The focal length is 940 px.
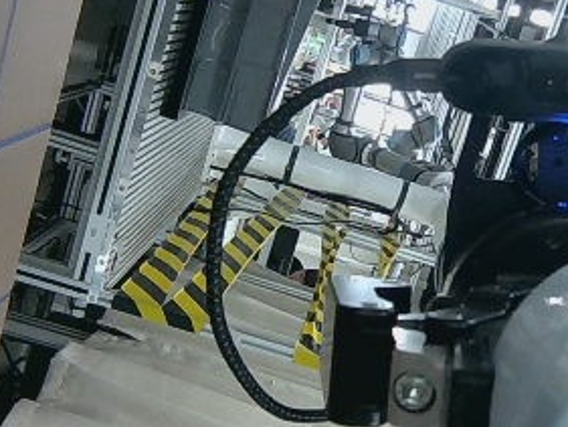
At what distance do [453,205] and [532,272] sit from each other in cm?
4.4

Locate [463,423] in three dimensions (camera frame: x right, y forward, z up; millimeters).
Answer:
(40, 204, -47)

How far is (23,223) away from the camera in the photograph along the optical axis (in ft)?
4.260

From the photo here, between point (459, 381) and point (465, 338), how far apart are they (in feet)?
0.039

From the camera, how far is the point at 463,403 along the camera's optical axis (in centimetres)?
20.3

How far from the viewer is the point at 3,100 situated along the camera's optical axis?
3.522 ft

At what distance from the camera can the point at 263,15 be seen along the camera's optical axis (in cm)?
197.3

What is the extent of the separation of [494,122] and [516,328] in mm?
125

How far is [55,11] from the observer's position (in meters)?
1.159

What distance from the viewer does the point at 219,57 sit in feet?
6.576

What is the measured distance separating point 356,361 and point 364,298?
0.021 m

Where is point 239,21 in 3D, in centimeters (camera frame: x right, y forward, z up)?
(-8.9, 198.6, 39.8)

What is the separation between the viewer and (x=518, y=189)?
29.9cm

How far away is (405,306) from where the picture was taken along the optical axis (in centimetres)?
24.6

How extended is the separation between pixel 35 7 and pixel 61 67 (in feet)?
0.600

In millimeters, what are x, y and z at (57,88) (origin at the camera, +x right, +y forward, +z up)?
(-287, 1264, 161)

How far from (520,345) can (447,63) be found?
12.7 cm

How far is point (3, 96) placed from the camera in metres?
1.071
